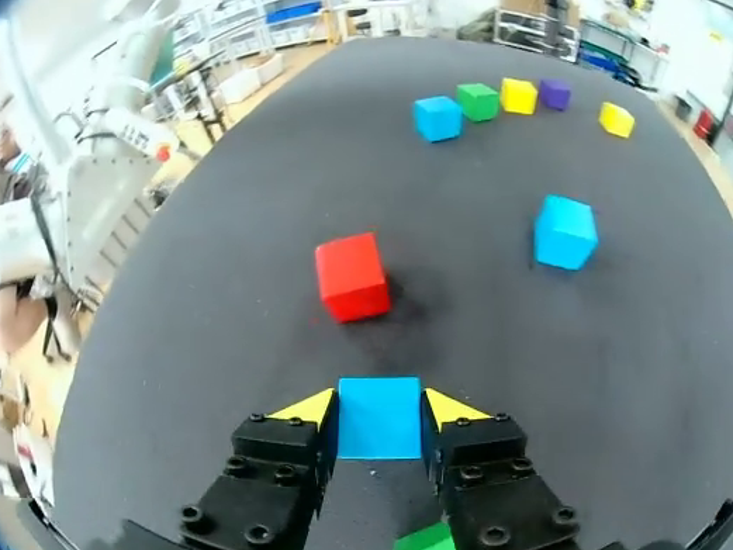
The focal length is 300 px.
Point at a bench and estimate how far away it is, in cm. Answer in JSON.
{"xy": [636, 380], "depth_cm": 12.1}
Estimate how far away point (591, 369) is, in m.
0.130
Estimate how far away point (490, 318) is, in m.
0.150
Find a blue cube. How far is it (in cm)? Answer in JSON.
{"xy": [377, 426], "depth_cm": 9.3}
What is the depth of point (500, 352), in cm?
14.1
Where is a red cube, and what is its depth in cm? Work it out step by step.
Location: (351, 276)
Endpoints: (318, 286), (384, 271)
Span in pixels = sqrt((384 - 318)^2 + (286 - 271)^2) = 68 px
Real span ≈ 3.1 cm
Distance = focal length * real span / span in pixels = 300 * 3.1 / 68 = 13.7 cm
